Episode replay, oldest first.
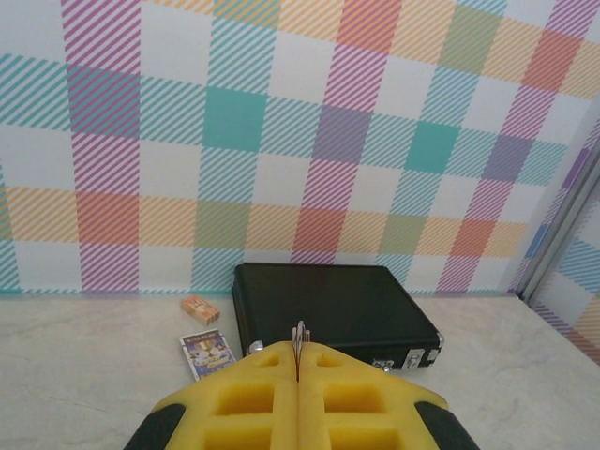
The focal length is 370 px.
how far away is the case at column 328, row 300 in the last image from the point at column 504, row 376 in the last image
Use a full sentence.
From the point at column 504, row 376 in the last image to the case at column 328, row 300 in the last image it is 31.9cm.

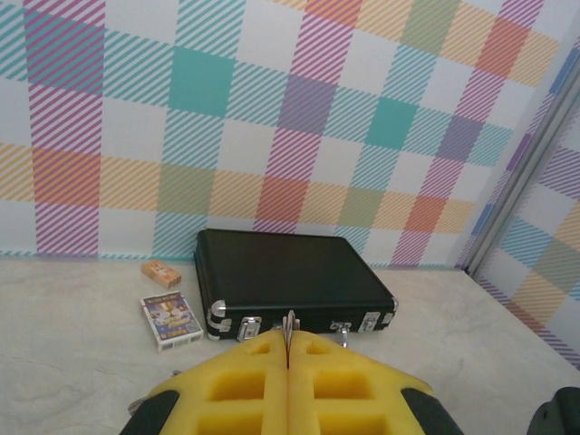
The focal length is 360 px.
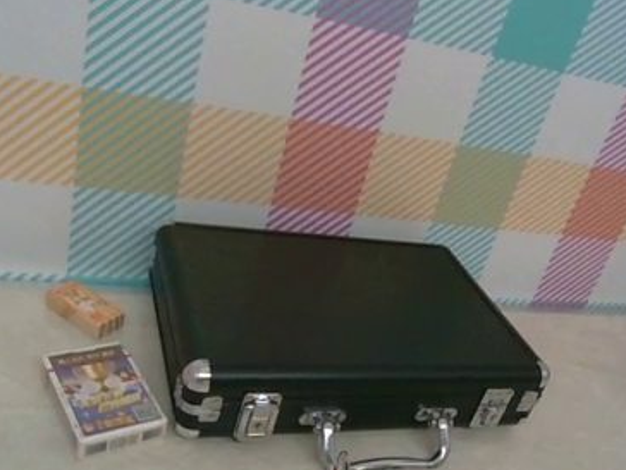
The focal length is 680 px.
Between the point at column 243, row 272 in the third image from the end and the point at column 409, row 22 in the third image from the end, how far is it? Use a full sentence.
The 3D distance between the point at column 409, row 22 in the third image from the end and the point at column 243, row 272 in the third image from the end comes to 46.2cm.

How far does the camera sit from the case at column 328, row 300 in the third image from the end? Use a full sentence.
The case at column 328, row 300 in the third image from the end appears at a camera distance of 58.1cm.

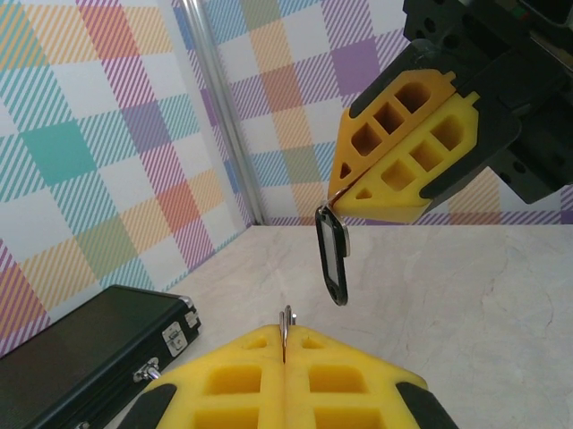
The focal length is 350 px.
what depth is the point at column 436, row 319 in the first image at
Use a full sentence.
The range from the camera to the point at column 436, row 319 in the first image is 70.5cm.

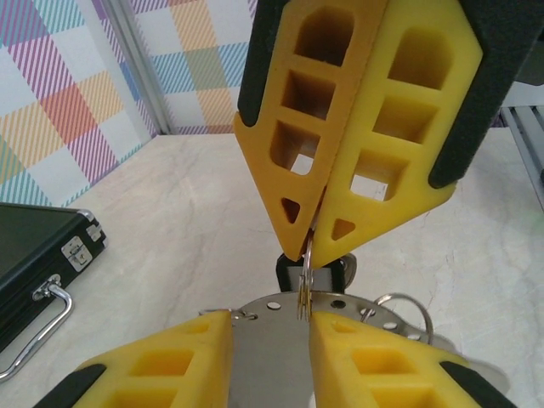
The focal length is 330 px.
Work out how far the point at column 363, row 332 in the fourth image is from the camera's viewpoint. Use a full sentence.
The distance from the camera to the point at column 363, row 332 in the fourth image comes out to 42.7cm.

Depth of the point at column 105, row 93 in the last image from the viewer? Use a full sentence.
The point at column 105, row 93 in the last image appears at a camera distance of 71.3cm.

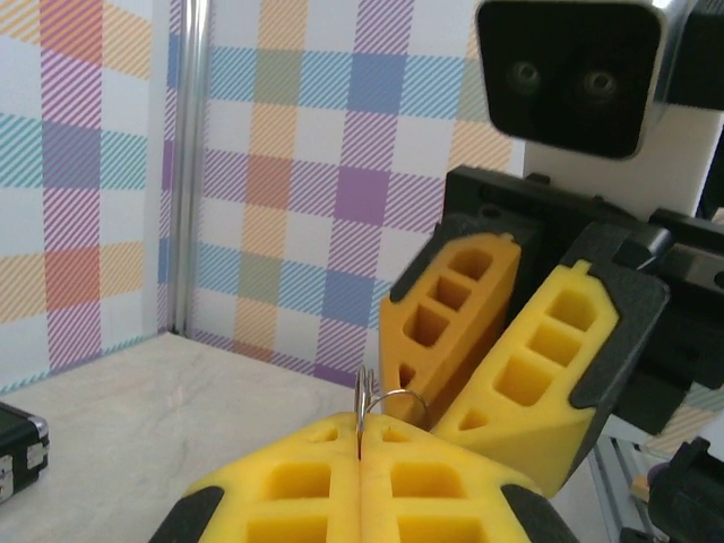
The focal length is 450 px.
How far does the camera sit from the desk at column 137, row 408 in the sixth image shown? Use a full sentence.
The distance from the camera to the desk at column 137, row 408 in the sixth image shown comes out to 55.9cm.

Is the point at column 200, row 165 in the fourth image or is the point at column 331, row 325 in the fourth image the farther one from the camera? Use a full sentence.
Comparing how far the point at column 200, row 165 in the fourth image and the point at column 331, row 325 in the fourth image are from the camera, the farther is the point at column 200, row 165 in the fourth image.

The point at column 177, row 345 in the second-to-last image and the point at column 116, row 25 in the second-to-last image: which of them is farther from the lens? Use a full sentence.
Looking at the point at column 177, row 345 in the second-to-last image and the point at column 116, row 25 in the second-to-last image, the one further back is the point at column 116, row 25 in the second-to-last image.

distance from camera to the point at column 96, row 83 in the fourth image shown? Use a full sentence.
The depth at the point at column 96, row 83 in the fourth image shown is 61.8cm.

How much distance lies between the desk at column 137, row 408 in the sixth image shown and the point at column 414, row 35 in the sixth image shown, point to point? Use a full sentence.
The Euclidean distance from the desk at column 137, row 408 in the sixth image shown to the point at column 414, row 35 in the sixth image shown measures 65.2cm.

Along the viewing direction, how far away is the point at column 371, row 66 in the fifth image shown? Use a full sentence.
The point at column 371, row 66 in the fifth image shown sits 6.5cm from the camera.

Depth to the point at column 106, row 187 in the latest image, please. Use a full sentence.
The estimated depth of the point at column 106, row 187 in the latest image from the camera is 68.4cm.

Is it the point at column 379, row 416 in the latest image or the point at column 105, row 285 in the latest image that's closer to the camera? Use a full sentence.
Measured from the camera, the closer of the point at column 379, row 416 in the latest image and the point at column 105, row 285 in the latest image is the point at column 379, row 416 in the latest image.

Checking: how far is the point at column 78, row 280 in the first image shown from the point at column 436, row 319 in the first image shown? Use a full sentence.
Measured point to point, the point at column 78, row 280 in the first image shown and the point at column 436, row 319 in the first image shown are 64.3cm apart.

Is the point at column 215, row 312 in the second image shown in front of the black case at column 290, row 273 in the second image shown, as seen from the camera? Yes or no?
Yes.

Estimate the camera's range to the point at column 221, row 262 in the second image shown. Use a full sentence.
As far as I can tell, the point at column 221, row 262 in the second image shown is 53.9cm from the camera.

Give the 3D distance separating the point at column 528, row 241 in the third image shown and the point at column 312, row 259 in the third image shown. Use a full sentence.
The direct distance between the point at column 528, row 241 in the third image shown and the point at column 312, row 259 in the third image shown works out to 29.6cm.

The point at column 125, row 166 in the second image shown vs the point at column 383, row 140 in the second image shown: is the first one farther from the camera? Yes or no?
No.

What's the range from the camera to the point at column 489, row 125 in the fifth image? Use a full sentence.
The point at column 489, row 125 in the fifth image has a depth from the camera of 6.3cm.

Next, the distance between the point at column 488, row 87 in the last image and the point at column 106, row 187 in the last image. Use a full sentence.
In the real scene, the point at column 488, row 87 in the last image and the point at column 106, row 187 in the last image are separated by 70.3cm, point to point.

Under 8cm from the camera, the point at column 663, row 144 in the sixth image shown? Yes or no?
No.

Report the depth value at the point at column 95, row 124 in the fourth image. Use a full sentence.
The depth of the point at column 95, row 124 in the fourth image is 61.5cm.

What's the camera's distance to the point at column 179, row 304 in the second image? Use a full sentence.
The depth at the point at column 179, row 304 in the second image is 50.4cm.

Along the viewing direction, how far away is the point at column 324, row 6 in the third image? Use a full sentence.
From the lens, the point at column 324, row 6 in the third image is about 56.7cm away.

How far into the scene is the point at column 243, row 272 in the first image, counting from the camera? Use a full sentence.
The camera sees the point at column 243, row 272 in the first image at a depth of 60.8cm.

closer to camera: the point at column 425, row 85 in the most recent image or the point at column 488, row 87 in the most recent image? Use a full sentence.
Of the two, the point at column 425, row 85 in the most recent image and the point at column 488, row 87 in the most recent image, the one nearest the camera is the point at column 488, row 87 in the most recent image.

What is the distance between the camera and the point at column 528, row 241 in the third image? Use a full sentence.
In camera coordinates, the point at column 528, row 241 in the third image has a depth of 76.2cm.

